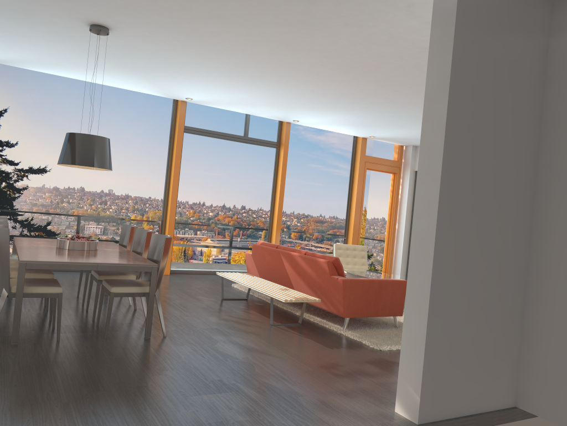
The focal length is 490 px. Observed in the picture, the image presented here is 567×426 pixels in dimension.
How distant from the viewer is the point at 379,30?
4.71 meters

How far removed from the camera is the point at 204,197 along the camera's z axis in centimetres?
934

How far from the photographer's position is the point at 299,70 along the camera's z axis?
6297mm

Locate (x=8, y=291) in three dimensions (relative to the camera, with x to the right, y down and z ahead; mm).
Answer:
(-2321, 698, 4145)

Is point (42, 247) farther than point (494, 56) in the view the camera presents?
Yes

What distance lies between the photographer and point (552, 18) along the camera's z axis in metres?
3.81

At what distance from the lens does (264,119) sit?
32.5 feet

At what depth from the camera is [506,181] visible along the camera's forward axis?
363 centimetres

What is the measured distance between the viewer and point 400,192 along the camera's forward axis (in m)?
11.7

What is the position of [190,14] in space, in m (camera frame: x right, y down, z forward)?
(-0.91, -1.88, 4.76)

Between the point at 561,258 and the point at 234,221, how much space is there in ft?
22.3

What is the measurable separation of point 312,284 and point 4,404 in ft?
12.4

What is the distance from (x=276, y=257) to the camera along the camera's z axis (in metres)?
6.90

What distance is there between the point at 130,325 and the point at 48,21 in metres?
3.41

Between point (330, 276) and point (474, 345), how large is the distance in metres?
2.39

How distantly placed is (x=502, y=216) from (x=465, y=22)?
1.40 metres

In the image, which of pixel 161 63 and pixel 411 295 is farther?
pixel 161 63

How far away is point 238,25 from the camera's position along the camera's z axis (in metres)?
4.93

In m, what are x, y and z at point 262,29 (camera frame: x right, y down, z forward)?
(-0.21, -1.82, 4.98)

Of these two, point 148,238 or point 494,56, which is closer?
point 494,56

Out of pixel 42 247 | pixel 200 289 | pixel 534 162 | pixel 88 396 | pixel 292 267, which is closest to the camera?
pixel 88 396

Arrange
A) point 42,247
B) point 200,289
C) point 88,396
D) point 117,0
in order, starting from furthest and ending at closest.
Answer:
point 200,289 → point 42,247 → point 117,0 → point 88,396

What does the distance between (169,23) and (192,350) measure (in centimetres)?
327
